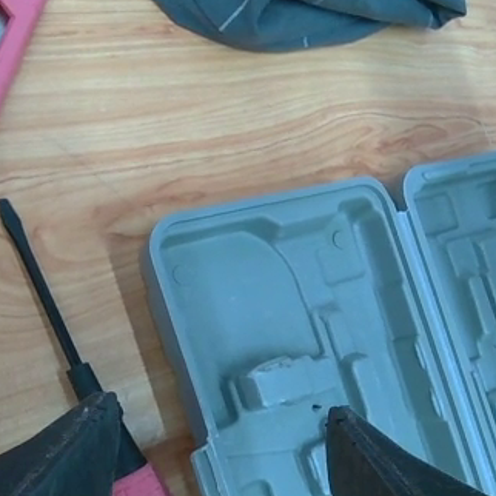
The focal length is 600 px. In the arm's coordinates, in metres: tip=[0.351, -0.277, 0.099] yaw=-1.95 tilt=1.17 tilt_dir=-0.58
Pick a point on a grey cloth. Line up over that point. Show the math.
Grey cloth: pixel (247, 6)
Going straight down, the gripper lands at: (123, 437)
Gap right in the picture ≈ 0.029 m
Gap up in the picture ≈ 0.177 m
Picture right, in the arm's axes = (cos(yaw), sin(yaw)) = (cos(-1.95), sin(-1.95)) = (-0.370, -0.929)
Picture up, in the arm's axes = (-sin(yaw), cos(yaw)) = (0.929, -0.370)
Move = gap right * picture right + gap up * picture up = 0.029 * (-0.370, -0.929) + 0.177 * (0.929, -0.370) = (0.154, -0.092) m
Target = tip + move = (0.351, -0.277) + (0.154, -0.092) = (0.505, -0.369) m
Distance to move = sqrt(0.154^2 + (-0.092)^2) = 0.179 m
Lined up before moving (within 0.02 m)? 0.179 >= 0.02, so no
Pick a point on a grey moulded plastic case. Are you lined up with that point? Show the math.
Grey moulded plastic case: pixel (304, 302)
Going straight down, the gripper lands at: (123, 437)
Gap right in the picture ≈ 0.073 m
Gap up in the picture ≈ 0.062 m
Picture right, in the arm's axes = (cos(yaw), sin(yaw)) = (cos(-1.95), sin(-1.95)) = (-0.370, -0.929)
Picture up, in the arm's axes = (-sin(yaw), cos(yaw)) = (0.929, -0.370)
Move = gap right * picture right + gap up * picture up = 0.073 * (-0.370, -0.929) + 0.062 * (0.929, -0.370) = (0.031, -0.091) m
Target = tip + move = (0.351, -0.277) + (0.031, -0.091) = (0.382, -0.368) m
Distance to move = sqrt(0.031^2 + (-0.091)^2) = 0.096 m
Lined up (within 0.02 m)? 0.096 >= 0.02, so no
